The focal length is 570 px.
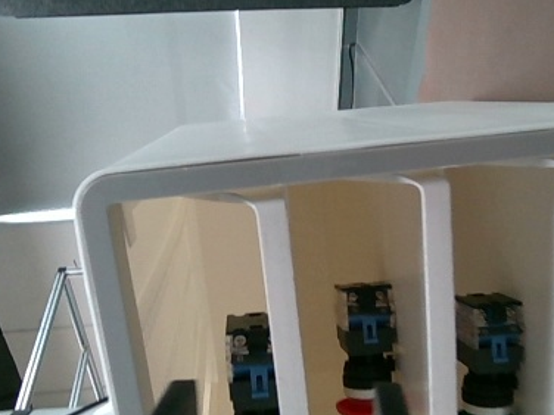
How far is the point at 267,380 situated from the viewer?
0.886 ft

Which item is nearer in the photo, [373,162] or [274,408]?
[373,162]

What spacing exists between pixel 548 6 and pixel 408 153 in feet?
0.91

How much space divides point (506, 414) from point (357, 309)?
0.10 meters

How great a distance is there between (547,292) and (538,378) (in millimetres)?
52

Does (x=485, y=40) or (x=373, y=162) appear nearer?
(x=373, y=162)

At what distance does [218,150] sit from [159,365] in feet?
0.34

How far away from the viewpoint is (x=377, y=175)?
8.92 inches

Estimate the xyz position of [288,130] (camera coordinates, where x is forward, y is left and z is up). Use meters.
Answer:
(0.338, -0.007, 0.045)

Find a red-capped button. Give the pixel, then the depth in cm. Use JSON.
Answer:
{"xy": [360, 355], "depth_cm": 33.0}

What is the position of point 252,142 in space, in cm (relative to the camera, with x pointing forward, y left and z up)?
(27.7, 1.1, 3.1)

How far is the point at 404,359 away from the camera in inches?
12.62

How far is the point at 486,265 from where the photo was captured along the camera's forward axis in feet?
1.09

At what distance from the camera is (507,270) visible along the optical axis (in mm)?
319

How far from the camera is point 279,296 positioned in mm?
227

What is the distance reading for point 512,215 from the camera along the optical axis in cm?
30.5

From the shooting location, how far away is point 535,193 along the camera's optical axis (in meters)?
0.28

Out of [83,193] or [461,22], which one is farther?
[461,22]

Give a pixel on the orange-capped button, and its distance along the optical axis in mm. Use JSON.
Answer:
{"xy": [248, 376], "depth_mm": 276}
